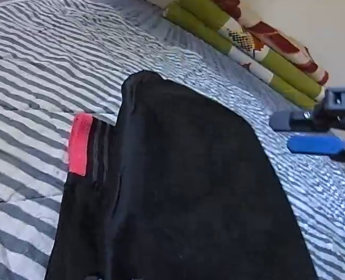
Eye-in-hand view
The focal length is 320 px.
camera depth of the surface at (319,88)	1.6 metres
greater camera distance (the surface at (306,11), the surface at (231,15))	the surface at (306,11)
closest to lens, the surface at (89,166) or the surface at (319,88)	the surface at (89,166)
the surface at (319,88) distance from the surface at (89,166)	1.7 metres
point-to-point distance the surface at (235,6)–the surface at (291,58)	0.4 metres
